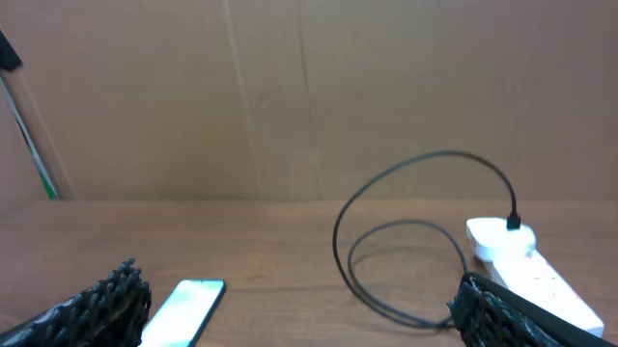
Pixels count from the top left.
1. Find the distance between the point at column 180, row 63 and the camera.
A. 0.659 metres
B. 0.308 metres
A.
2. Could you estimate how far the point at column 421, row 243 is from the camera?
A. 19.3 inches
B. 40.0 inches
A.
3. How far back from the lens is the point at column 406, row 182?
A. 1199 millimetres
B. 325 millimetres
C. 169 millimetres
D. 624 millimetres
D.
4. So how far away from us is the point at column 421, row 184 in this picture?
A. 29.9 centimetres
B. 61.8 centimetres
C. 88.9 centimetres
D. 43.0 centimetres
B.
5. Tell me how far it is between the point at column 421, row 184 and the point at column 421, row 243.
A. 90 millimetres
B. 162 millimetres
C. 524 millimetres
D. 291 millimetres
B.
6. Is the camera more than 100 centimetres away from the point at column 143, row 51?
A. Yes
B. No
B.
